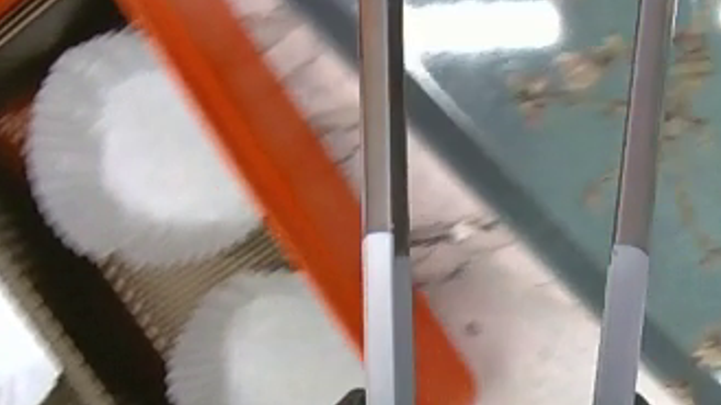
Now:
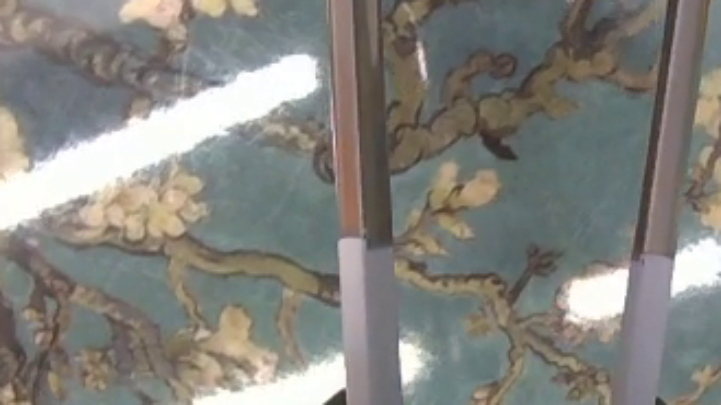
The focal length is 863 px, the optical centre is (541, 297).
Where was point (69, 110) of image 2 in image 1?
out of view
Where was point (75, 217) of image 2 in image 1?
out of view
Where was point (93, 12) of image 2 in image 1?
out of view
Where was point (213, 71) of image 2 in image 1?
out of view
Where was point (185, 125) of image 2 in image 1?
out of view
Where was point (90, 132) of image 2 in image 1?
out of view
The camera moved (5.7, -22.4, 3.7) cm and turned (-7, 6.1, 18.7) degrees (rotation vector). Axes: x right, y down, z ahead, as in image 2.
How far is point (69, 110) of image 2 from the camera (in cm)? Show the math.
In image 1: out of view, so can't triangulate
Depth by eye ≈ 17.6 cm
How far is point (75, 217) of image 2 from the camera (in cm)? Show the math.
In image 1: out of view, so can't triangulate
Depth by eye ≈ 18.4 cm
